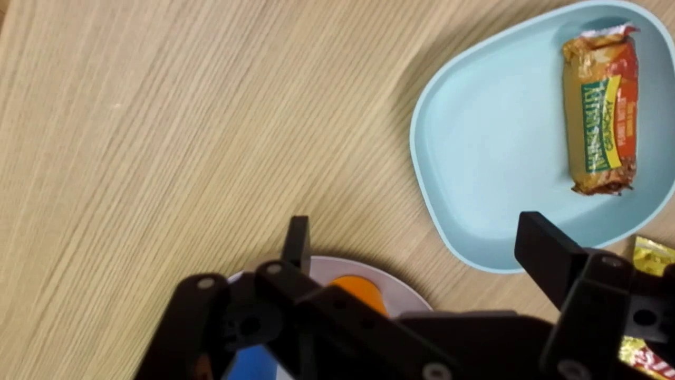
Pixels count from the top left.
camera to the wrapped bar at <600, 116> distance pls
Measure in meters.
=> That's 0.272 meters.
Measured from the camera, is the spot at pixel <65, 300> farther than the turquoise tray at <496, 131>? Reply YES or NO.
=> YES
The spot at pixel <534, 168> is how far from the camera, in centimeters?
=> Looks like 31.1 centimeters.
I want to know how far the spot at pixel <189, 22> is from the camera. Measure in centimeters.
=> It's 27.2 centimeters away.
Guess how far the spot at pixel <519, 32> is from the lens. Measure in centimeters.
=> 26.3 centimeters, roughly.
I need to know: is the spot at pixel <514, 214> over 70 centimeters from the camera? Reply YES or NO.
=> NO
